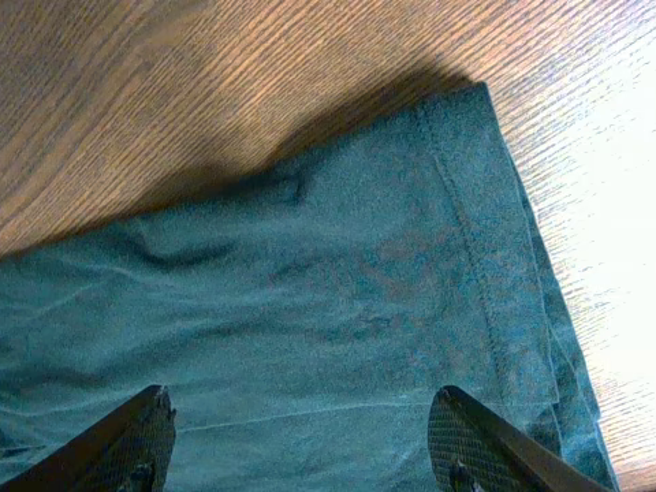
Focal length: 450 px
Prompt: The cloth at x=334, y=291 within 7 centimetres of the fingers' ends? (yes/no)
Response: no

